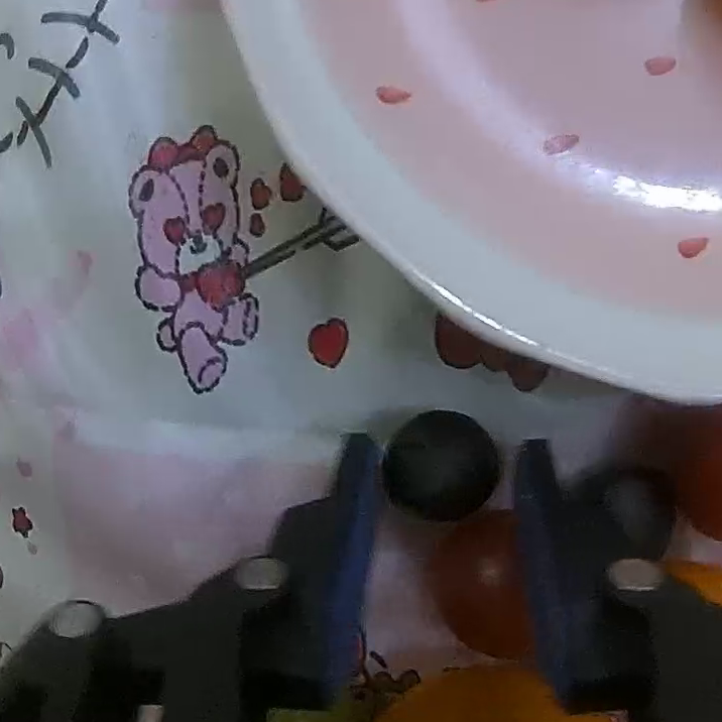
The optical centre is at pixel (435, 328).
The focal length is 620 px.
quick one: x, y, z of the dark blueberry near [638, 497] from the camera in centimeters? axes x right, y down, z forward.
(4.2, 4.3, 12.5)

